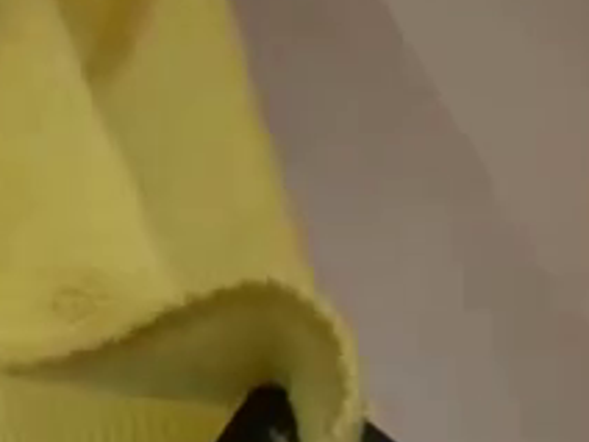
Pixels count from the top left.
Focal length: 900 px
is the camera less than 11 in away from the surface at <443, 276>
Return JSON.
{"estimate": true}
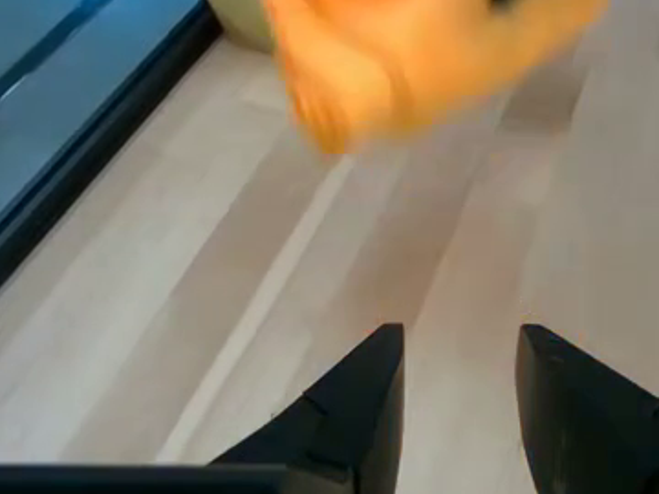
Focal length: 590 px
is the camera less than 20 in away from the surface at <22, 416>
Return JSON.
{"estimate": true}
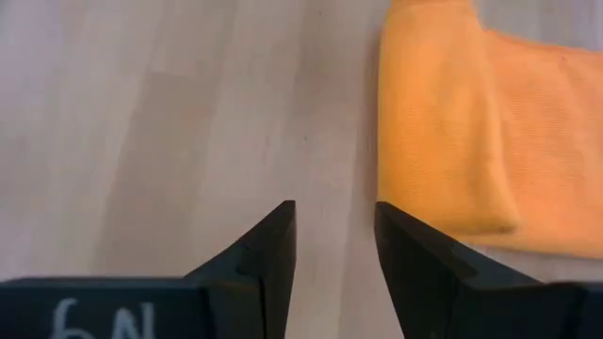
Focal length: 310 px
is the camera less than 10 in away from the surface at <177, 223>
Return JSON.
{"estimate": true}
